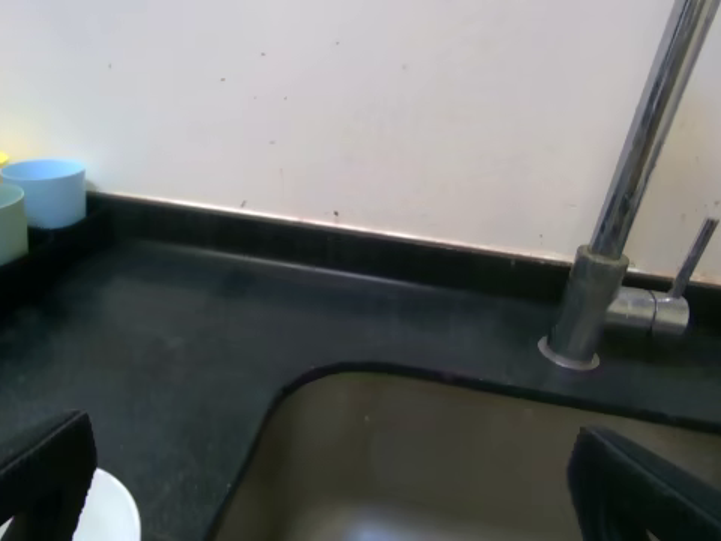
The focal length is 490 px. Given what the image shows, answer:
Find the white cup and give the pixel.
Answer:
(92, 513)

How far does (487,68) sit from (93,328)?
1.312 feet

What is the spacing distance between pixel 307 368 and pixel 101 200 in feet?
1.054

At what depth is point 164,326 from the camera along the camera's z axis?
39.4 centimetres

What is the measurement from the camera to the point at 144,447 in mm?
281

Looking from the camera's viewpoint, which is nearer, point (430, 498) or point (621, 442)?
point (621, 442)

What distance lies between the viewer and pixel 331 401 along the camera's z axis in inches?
14.43

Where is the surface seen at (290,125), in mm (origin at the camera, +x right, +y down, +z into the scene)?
(-69, -142, 482)

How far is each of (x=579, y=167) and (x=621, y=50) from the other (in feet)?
0.329

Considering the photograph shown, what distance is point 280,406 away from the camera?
328 mm

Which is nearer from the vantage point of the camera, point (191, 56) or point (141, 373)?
point (141, 373)

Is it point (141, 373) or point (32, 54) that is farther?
point (32, 54)

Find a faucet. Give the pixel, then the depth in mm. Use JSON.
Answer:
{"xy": [625, 197], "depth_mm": 357}

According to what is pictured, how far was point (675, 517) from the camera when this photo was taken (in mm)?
70

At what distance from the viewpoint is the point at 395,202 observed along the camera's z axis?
1.641 feet

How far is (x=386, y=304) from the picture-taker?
1.537 feet

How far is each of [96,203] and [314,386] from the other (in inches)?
13.34

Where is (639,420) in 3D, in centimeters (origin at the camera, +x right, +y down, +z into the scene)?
(20.7, 11.2, 37.4)

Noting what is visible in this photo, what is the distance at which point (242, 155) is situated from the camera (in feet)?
1.641
